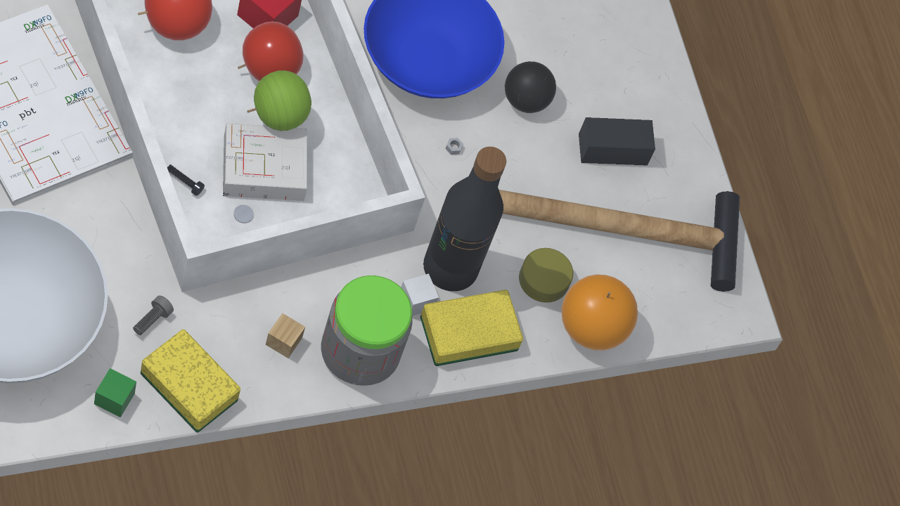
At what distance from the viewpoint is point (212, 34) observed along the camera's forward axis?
107.46 inches

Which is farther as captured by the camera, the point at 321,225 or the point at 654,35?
the point at 654,35

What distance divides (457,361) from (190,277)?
290 millimetres

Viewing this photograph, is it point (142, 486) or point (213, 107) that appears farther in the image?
point (142, 486)

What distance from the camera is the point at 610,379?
11.988ft

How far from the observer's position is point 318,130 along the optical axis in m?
2.697

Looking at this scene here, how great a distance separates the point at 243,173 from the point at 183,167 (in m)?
0.070

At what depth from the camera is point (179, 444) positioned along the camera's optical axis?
8.289 ft

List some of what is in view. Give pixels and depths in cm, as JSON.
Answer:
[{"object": "cube", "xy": [420, 292], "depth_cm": 259.8}, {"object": "bolt", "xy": [153, 315], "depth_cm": 254.7}]

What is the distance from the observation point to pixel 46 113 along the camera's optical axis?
264.1 cm

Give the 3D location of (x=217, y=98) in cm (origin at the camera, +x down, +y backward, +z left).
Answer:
(-16.7, -269.3, 25.1)

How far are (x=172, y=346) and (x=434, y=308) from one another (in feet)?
0.907

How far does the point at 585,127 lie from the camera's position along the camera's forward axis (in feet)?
8.931

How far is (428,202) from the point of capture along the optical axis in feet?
8.801

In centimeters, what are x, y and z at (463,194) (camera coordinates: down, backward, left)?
(-5.9, -249.8, -1.3)

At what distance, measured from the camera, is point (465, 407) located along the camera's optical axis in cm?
359.3

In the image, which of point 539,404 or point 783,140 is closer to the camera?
point 539,404

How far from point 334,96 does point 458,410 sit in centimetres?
96.5
